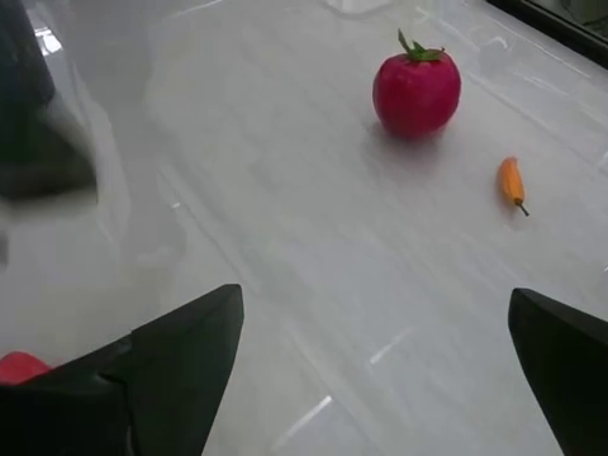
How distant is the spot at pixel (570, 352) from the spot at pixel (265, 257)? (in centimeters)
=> About 20.5 cm, straight-line.
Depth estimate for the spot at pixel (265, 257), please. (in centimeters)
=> 26.7 cm, roughly.
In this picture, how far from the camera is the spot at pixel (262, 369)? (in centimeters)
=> About 22.6 cm from the camera.
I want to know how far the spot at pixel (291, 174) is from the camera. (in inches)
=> It's 12.2 in away.
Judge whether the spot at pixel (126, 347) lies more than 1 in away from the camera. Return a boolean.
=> True
